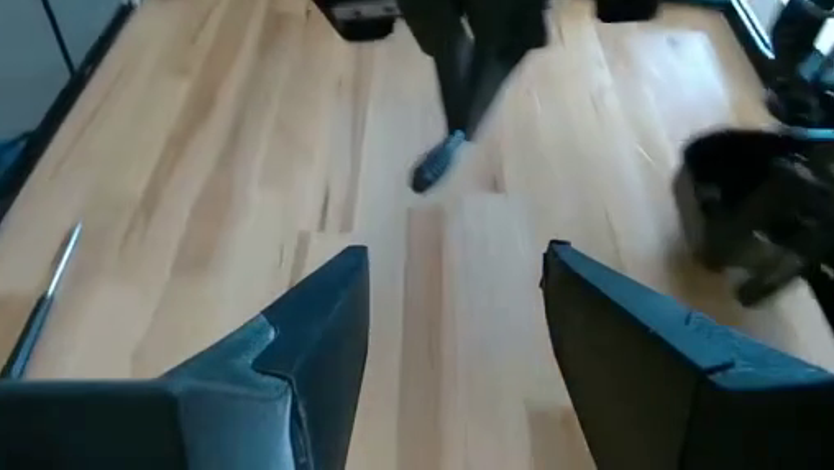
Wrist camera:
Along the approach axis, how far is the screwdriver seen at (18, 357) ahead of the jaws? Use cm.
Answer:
18.5 centimetres
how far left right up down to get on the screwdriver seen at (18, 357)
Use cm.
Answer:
left: 26.8 centimetres, down: 17.6 centimetres
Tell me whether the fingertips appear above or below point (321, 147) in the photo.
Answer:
below
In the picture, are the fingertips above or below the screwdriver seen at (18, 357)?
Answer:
above
